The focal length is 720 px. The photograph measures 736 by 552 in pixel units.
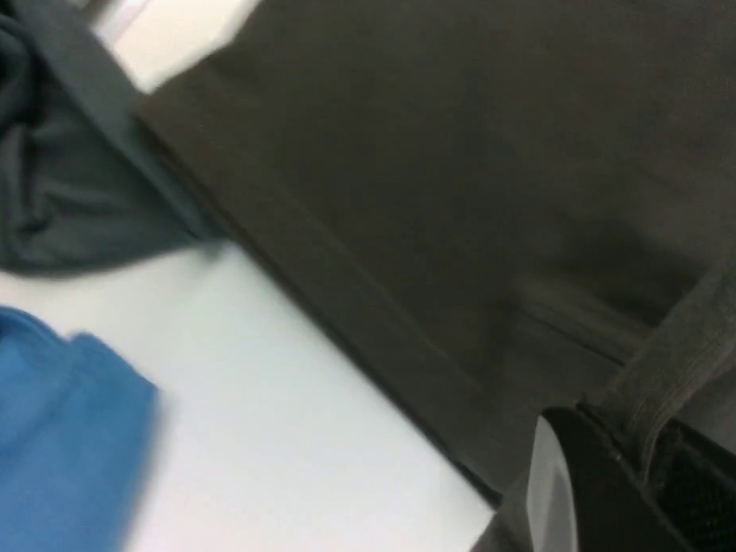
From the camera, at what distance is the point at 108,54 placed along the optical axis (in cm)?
27.1

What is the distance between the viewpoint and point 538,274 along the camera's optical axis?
0.235 meters

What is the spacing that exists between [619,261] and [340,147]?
102 mm

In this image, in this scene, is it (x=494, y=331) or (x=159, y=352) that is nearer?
(x=494, y=331)

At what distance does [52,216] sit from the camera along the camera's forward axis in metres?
0.275

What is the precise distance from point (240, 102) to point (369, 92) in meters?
0.050

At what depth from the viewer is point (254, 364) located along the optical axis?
0.854 ft

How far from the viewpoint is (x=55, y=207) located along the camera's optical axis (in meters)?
0.276

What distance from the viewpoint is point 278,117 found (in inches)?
10.48

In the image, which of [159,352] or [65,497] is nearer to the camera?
[65,497]

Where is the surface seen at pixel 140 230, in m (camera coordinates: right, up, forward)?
(-0.088, 0.017, 0.274)

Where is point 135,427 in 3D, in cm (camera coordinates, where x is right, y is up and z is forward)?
(-8.0, -5.2, 24.3)

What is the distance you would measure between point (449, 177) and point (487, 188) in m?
0.014

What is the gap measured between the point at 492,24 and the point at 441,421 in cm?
13.4

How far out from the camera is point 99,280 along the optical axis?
0.280 meters

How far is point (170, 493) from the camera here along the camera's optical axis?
264mm

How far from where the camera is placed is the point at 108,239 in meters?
0.276

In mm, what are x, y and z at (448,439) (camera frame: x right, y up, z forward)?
(26, -53, 235)

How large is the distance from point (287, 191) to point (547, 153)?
3.56 inches

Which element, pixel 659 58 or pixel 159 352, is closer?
pixel 659 58
